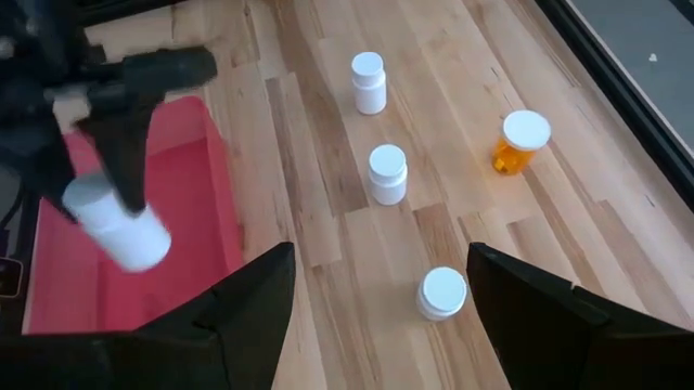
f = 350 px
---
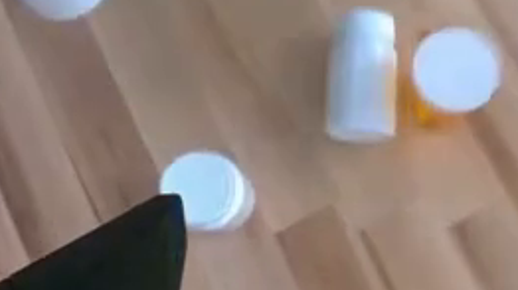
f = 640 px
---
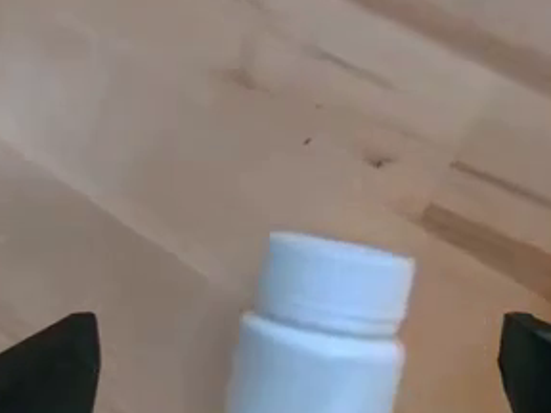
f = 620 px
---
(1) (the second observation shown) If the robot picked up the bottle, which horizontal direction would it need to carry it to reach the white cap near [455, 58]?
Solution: right
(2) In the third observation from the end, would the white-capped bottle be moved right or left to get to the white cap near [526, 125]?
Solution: right
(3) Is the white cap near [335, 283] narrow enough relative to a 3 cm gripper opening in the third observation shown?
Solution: yes
